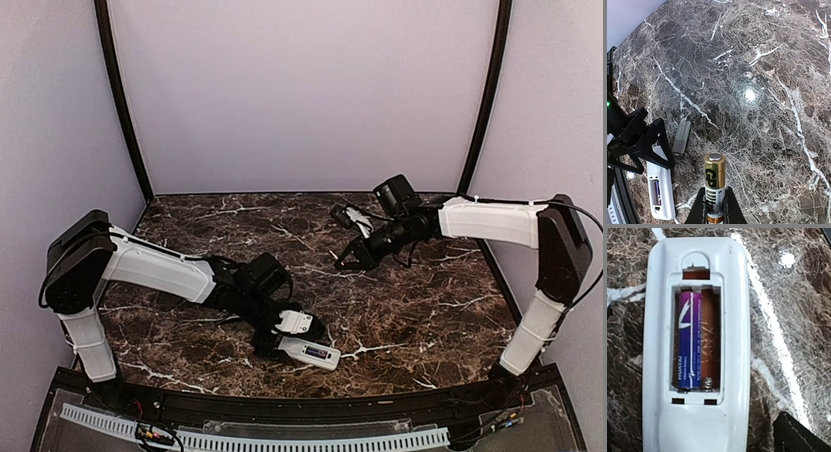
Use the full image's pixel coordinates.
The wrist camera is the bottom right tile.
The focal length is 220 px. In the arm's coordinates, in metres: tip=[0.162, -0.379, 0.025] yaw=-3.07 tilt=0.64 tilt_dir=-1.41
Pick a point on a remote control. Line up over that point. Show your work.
Remote control: at (657, 348)
Going straight down, the gripper lands at: (693, 428)
Gap right in the image ≈ -0.014 m
Gap up in the image ≈ 0.037 m
Image right, in the arm's axes = (cos(yaw), sin(yaw)) = (cos(-3.07), sin(-3.07)) = (-0.997, -0.072)
Image up, in the arm's axes = (-sin(yaw), cos(yaw)) = (0.072, -0.997)
Move = gap right · image right + gap up · image up = -0.014 · (-0.997, -0.072) + 0.037 · (0.072, -0.997) = (0.017, -0.036) m
Goal = tip + move = (0.162, -0.379) + (0.017, -0.036) = (0.179, -0.415) m
Distance to move = √(0.017² + (-0.036)²) = 0.040 m
Lined up already (within 0.02 m)? 0.040 ≥ 0.02, so no
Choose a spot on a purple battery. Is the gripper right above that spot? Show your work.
Purple battery: at (688, 338)
Going straight down, the gripper lands at: (693, 428)
Gap right in the image ≈ -0.001 m
Gap up in the image ≈ 0.041 m
Image right, in the arm's axes = (cos(yaw), sin(yaw)) = (cos(-3.07), sin(-3.07)) = (-0.997, -0.072)
Image up, in the arm's axes = (-sin(yaw), cos(yaw)) = (0.072, -0.997)
Move = gap right · image right + gap up · image up = -0.001 · (-0.997, -0.072) + 0.041 · (0.072, -0.997) = (0.004, -0.041) m
Goal = tip + move = (0.162, -0.379) + (0.004, -0.041) = (0.166, -0.420) m
Distance to move = √(0.004² + (-0.041)²) = 0.041 m
Lined up (within 0.02 m)? 0.041 ≥ 0.02, so no
